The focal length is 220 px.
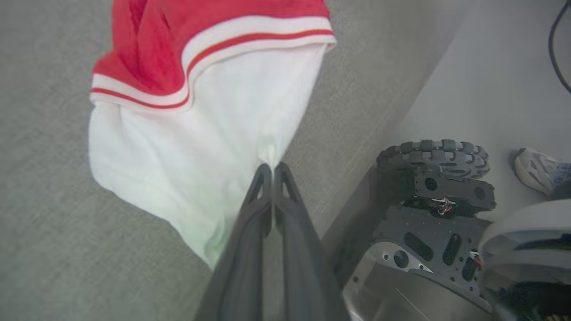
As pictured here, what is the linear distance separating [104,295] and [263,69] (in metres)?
0.175

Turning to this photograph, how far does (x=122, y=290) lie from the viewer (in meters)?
0.135

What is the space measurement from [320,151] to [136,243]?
0.471ft

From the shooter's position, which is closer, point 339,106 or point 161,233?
point 161,233

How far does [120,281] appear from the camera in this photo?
0.135m

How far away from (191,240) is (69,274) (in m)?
0.076

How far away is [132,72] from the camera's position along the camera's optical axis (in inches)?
5.74

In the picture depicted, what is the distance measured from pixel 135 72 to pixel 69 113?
57 mm

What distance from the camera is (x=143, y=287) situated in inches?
5.46

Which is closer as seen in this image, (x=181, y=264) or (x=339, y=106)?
(x=181, y=264)

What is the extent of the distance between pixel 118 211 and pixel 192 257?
5.7cm

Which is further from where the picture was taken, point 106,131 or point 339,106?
point 339,106

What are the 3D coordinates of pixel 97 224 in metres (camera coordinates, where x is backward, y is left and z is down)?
(-0.138, 0.121, 0.046)

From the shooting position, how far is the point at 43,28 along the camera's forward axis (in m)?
0.160

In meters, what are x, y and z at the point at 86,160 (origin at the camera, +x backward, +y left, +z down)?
(-0.144, 0.134, 0.004)

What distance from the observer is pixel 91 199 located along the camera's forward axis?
140 millimetres

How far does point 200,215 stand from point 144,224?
0.040 meters

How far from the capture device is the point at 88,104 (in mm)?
152

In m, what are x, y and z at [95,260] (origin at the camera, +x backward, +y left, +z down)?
(-0.134, 0.120, 0.068)

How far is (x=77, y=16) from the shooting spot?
0.167m

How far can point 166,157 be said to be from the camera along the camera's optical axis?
0.461ft
